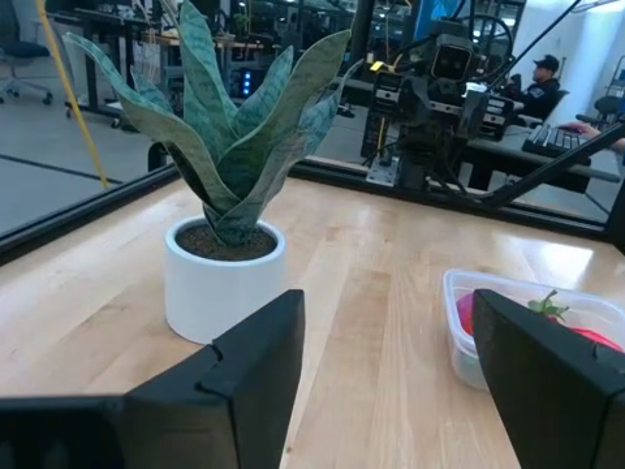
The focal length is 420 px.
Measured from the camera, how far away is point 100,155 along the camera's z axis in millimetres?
3003

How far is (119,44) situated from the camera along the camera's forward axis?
3.616m

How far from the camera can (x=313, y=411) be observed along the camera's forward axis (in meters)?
0.288

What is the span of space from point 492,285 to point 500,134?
10.11 inches

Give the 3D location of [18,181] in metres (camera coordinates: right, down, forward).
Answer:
(-1.625, -0.293, 2.500)

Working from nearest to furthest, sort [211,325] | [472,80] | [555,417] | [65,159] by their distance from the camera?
[555,417] → [211,325] → [472,80] → [65,159]

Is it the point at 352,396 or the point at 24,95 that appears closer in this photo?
the point at 352,396

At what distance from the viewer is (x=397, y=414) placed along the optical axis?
292 millimetres

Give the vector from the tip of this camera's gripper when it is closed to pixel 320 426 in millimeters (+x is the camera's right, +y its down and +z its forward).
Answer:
(-15, 107, 170)

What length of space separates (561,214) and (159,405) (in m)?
0.841

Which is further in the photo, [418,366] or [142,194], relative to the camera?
[142,194]

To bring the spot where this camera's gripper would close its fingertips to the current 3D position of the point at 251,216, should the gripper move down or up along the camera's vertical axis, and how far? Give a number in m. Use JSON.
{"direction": "up", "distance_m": 0.033}

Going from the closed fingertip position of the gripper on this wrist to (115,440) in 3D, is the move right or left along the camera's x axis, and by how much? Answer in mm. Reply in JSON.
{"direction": "left", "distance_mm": 37}

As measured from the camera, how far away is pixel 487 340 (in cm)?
9.2

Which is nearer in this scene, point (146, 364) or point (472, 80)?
point (146, 364)

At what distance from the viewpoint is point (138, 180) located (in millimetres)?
599

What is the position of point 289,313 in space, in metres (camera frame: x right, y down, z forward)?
(-0.005, 0.017, 0.090)

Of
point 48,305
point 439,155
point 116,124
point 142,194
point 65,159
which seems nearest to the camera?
point 48,305

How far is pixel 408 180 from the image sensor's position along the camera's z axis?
0.730m

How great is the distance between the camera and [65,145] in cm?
316.7

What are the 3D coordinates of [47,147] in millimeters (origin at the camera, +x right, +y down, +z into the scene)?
(-1803, -592, 3059)

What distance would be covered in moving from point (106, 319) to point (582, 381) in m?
0.361

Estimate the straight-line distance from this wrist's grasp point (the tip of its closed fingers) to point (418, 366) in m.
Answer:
0.258

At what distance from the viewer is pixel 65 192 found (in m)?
2.446

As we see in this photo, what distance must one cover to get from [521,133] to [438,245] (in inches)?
31.65

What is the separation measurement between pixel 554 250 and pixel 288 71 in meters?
0.512

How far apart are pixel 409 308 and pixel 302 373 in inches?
5.80
